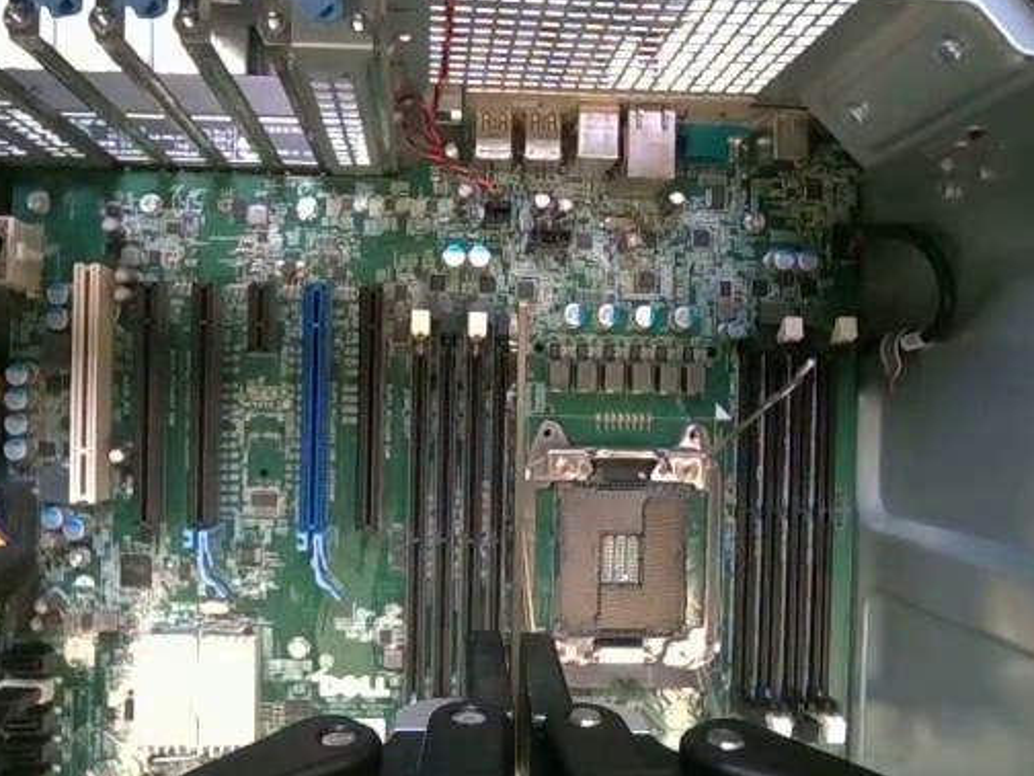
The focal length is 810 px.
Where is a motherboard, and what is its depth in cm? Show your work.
Location: (337, 425)
Edges: (38, 497), (853, 439)
Size in the image = sqrt((853 - 38)^2 + (497 - 439)^2) = 817 px
True size: about 30.6 cm
Depth = focal length * true size / size in the image = 810 * 30.6 / 817 = 30.3 cm
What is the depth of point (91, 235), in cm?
30.0
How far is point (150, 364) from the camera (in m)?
0.292
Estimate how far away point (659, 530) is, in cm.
30.5
